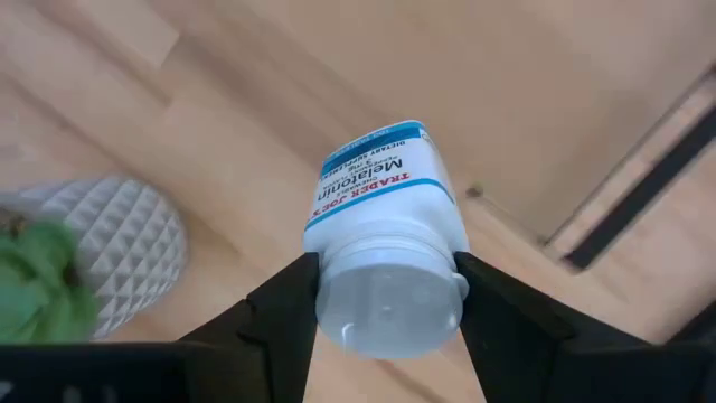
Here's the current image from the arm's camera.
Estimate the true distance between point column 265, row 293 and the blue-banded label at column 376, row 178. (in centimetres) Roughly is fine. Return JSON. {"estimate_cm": 5}
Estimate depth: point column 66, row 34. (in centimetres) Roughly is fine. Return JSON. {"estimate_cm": 33}
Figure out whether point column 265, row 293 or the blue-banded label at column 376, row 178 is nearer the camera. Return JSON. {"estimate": "point column 265, row 293"}
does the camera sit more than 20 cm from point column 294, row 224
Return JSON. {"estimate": true}
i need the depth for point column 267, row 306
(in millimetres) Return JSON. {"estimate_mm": 71}
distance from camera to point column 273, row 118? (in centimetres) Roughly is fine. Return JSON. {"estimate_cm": 33}
